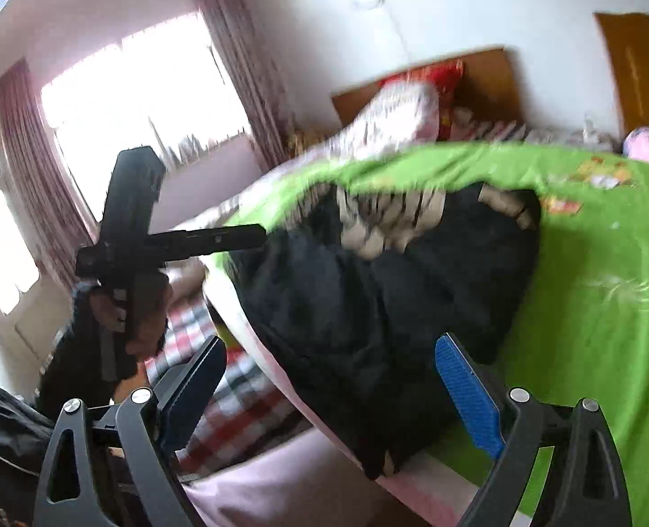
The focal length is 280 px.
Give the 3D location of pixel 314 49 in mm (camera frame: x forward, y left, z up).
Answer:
(1782, 98, 1741)

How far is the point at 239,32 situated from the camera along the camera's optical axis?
1756 millimetres

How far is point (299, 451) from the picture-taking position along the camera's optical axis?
27.6 cm

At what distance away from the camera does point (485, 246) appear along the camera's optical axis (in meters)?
0.193

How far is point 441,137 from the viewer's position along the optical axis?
116.0cm

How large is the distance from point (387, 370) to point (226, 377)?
0.473 meters

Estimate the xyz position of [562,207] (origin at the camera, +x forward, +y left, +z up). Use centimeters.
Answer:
(22.4, -26.6, 6.3)

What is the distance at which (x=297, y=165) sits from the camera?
4.844ft

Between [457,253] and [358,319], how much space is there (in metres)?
0.095

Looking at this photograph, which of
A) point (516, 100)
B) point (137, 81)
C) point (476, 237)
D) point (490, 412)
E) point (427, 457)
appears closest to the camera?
point (490, 412)

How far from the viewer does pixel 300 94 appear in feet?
7.299

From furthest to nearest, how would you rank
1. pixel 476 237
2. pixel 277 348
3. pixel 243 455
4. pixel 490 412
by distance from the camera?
pixel 243 455 → pixel 476 237 → pixel 277 348 → pixel 490 412

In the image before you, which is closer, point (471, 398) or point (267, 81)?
point (471, 398)

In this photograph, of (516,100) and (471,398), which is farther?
(516,100)

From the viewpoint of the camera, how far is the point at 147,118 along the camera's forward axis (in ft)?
5.849

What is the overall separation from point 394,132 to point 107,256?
1333 mm

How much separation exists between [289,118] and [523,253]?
2.574 metres

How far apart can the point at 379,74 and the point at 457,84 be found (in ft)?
2.091

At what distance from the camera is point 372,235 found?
0.284m

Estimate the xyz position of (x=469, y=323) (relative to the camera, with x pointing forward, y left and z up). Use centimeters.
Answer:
(14.5, -8.5, -3.5)

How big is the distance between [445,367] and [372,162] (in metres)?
0.586

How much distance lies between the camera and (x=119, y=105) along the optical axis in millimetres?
1597

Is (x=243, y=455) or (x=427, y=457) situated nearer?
(x=427, y=457)
